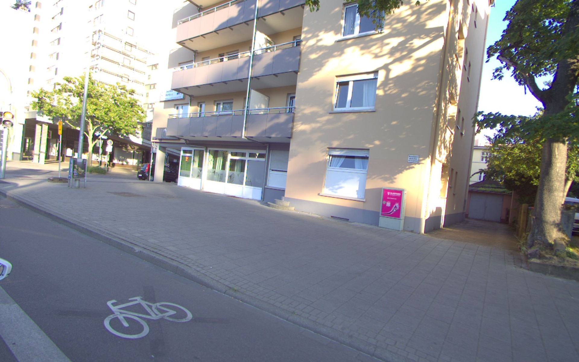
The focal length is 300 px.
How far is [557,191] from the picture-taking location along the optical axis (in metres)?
7.32

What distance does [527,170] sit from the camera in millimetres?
9855

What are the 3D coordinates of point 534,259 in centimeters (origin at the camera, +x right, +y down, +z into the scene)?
(534, 150, 653)

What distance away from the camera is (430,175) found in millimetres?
10172

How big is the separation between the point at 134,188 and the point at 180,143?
5342 millimetres

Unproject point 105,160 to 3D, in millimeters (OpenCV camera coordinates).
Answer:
(-29268, -4276, 46953)

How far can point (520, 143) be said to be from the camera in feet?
35.2

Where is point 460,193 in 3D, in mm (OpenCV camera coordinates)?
(10078, 233, 17651)

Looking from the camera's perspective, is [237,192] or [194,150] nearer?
[237,192]

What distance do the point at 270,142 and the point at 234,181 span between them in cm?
345

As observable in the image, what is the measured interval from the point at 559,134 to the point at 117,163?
54.0 meters

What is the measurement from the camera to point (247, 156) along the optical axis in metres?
16.6

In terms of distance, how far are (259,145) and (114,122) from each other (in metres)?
23.3

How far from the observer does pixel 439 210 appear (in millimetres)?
12283

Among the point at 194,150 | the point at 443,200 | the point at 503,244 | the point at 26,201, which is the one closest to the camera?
the point at 26,201

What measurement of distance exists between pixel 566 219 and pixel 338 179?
22.5 ft

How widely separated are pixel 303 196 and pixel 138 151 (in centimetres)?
4660

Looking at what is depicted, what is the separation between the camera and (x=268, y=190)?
1539 centimetres

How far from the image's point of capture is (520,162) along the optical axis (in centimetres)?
1072

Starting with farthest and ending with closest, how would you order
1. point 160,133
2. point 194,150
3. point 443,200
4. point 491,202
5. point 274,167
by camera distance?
point 491,202, point 160,133, point 194,150, point 274,167, point 443,200

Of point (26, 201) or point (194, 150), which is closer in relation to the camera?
point (26, 201)

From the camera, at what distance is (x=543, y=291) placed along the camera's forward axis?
5.17 metres

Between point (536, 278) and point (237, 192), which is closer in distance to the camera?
point (536, 278)
